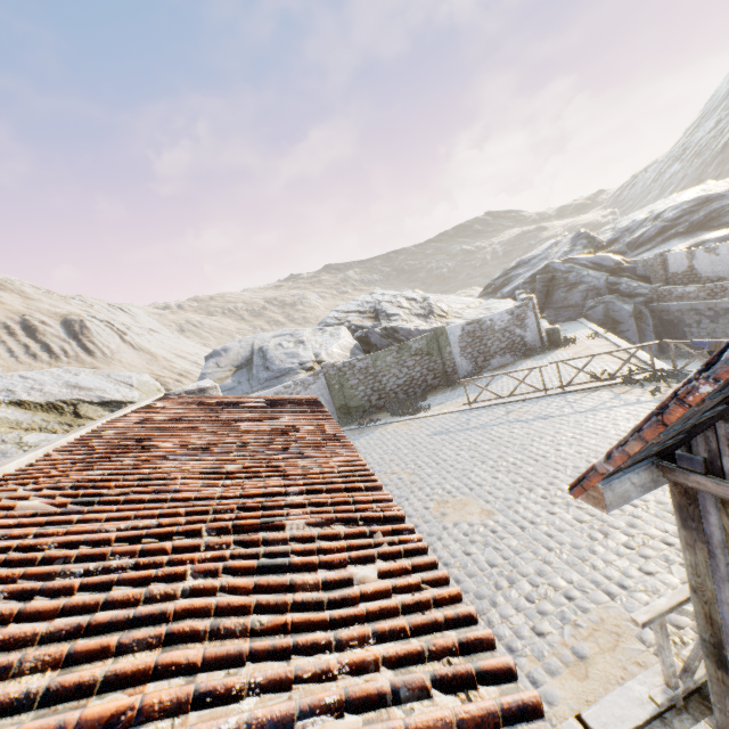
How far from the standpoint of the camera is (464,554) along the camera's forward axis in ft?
23.4

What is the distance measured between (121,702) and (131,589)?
3.00 ft

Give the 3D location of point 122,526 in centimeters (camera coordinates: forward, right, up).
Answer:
(307, -204, -137)

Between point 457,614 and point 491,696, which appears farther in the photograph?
point 457,614

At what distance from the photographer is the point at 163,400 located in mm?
9203

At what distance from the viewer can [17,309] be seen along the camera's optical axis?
38.2 meters

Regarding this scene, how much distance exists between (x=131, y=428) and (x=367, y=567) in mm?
5399

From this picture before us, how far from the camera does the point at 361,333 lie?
950 inches

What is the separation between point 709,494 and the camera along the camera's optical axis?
301 cm

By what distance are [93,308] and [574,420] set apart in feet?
188

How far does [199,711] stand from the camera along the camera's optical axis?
1.62m

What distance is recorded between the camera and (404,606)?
2271 millimetres

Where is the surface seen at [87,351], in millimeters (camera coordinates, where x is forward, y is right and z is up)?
(35531, -27037, 1277)

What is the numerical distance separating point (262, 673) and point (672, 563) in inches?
264

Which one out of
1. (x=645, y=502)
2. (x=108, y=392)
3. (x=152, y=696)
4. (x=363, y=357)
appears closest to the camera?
(x=152, y=696)

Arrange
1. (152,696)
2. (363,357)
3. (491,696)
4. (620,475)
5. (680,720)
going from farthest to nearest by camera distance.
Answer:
(363,357) > (680,720) > (620,475) > (491,696) > (152,696)

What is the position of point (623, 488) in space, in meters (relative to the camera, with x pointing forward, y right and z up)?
(2.96, 2.11, -1.01)

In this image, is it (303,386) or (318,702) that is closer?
(318,702)

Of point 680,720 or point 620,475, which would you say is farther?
point 680,720

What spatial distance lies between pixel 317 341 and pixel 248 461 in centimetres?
1724

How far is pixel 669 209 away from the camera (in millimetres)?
32719

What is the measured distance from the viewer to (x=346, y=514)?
11.1ft

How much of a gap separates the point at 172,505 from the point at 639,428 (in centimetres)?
392
